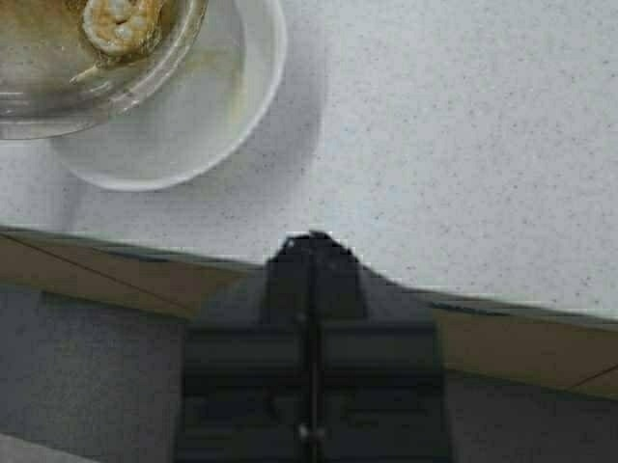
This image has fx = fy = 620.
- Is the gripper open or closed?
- It looks closed.
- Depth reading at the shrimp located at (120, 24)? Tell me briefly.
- 0.335 m from the camera.
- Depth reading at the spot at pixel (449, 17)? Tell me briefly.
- Depth: 0.358 m.
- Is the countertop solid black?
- No, the countertop is a pale, whitish color with small speckles.
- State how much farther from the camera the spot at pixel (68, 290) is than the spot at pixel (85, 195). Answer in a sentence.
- It's 0.802 m deeper.
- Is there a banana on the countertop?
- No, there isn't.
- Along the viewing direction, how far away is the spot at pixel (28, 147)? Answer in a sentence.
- I'd say 0.394 m.
